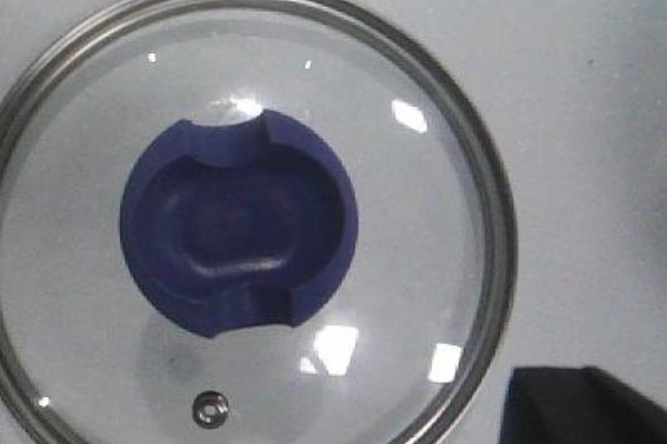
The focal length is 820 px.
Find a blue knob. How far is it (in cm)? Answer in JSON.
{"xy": [237, 221], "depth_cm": 21.4}
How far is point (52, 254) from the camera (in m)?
0.26
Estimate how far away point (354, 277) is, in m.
0.26
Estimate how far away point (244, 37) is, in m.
0.27
